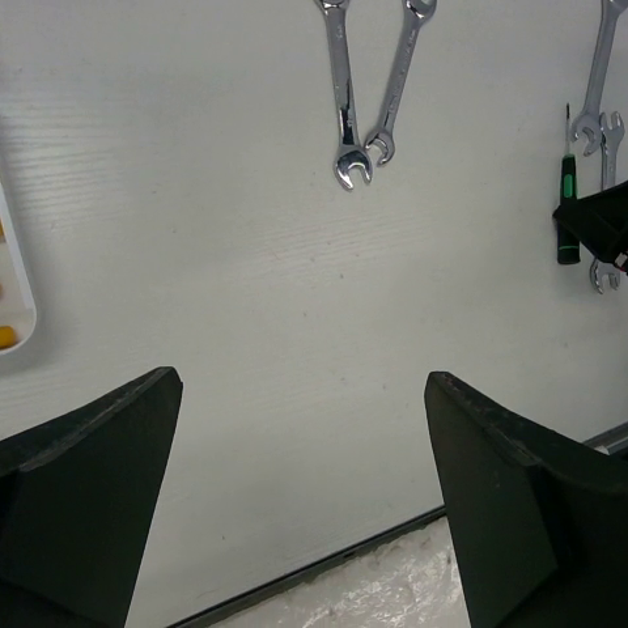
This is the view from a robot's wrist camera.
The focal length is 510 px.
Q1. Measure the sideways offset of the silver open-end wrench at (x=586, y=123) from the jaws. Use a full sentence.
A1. The left/right displacement of the silver open-end wrench at (x=586, y=123) relative to the tool tip is 24.3 centimeters right.

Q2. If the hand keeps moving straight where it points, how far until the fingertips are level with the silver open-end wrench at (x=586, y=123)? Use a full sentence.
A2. In the pointing direction, the distance still to close between the jaws and the silver open-end wrench at (x=586, y=123) is 35.0 centimeters.

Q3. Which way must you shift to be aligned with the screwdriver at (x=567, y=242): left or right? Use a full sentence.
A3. Aligning the TCP with the screwdriver at (x=567, y=242) requires a shift to the right.

